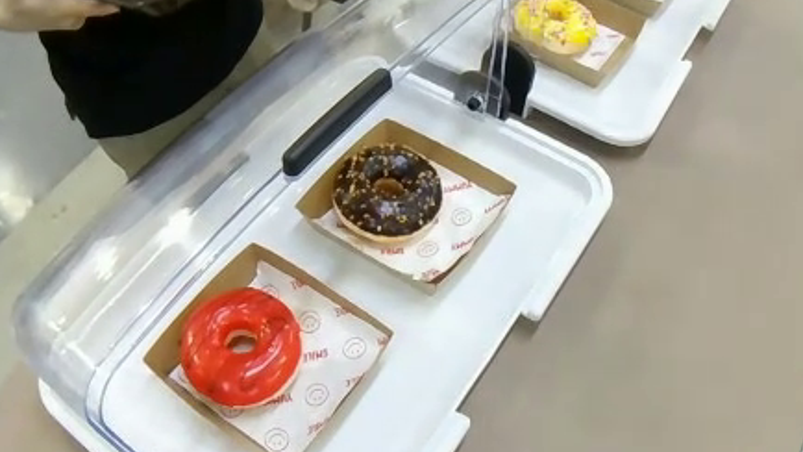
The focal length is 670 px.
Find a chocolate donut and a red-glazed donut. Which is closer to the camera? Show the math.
Chocolate donut: at (385, 197), depth ≈ 54.6 cm
Red-glazed donut: at (230, 376), depth ≈ 44.2 cm
Depths: 44.2 < 54.6
Answer: red-glazed donut
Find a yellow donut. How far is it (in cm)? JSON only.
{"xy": [555, 21], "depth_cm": 70.5}
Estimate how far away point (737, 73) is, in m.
0.76
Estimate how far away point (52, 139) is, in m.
1.66
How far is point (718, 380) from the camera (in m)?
0.54
